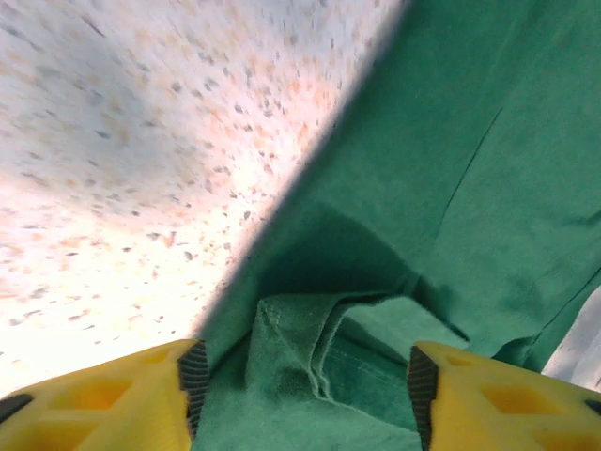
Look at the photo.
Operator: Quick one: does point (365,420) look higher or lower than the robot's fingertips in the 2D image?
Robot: lower
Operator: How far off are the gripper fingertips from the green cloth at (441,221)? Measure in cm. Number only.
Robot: 12.5
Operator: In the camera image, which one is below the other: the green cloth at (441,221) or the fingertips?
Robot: the fingertips
